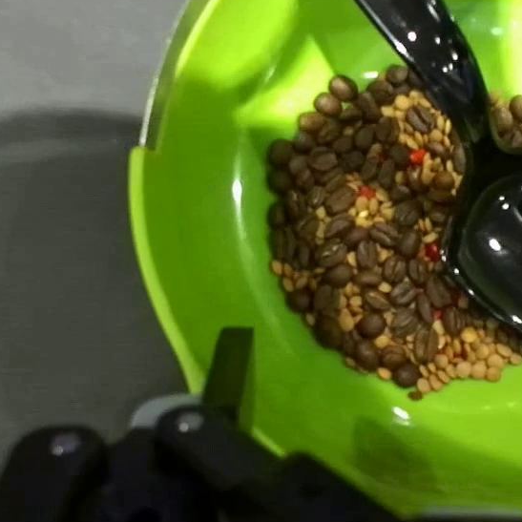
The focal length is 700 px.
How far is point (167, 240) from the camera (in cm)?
20.2
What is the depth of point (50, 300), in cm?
24.6
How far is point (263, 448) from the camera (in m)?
0.105
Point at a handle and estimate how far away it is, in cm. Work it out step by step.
Position in the image: (423, 15)
Opposite edges: (391, 45), (444, 5)
Apparent size = √((444 - 391)² + (45 - 5)²) = 66 px
Real size ≈ 2.0 cm
Depth = focal length · real size / apparent size = 700 · 2.0 / 66 = 21.2 cm
